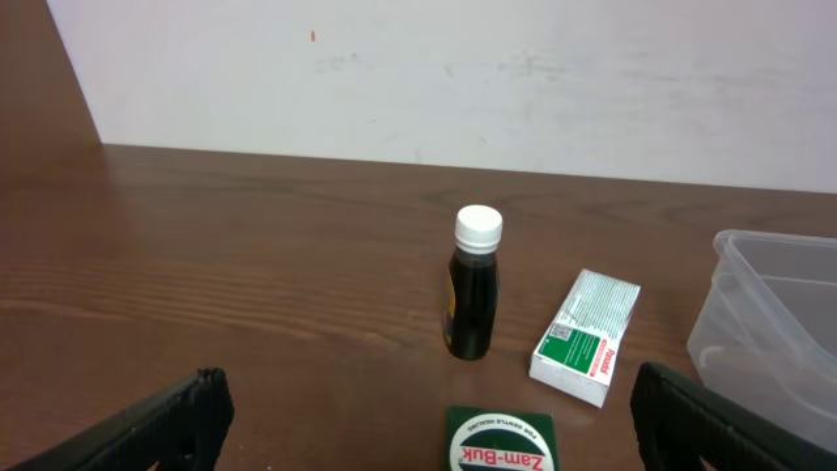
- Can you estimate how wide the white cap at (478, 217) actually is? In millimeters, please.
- 29 millimeters.
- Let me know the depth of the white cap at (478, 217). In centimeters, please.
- 26.9 centimeters.
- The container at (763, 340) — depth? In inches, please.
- 10.2 inches.
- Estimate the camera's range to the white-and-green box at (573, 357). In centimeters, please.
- 28.4 centimeters.
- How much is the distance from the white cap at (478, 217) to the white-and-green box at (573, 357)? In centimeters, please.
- 11.5 centimeters.
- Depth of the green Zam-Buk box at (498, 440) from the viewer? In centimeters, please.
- 23.6 centimeters.
